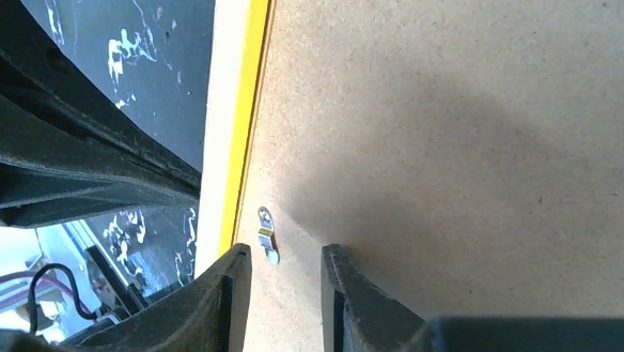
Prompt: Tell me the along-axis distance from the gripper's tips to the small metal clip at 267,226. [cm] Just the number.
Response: 2.3

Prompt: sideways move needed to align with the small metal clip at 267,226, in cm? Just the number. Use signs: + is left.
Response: 0.7

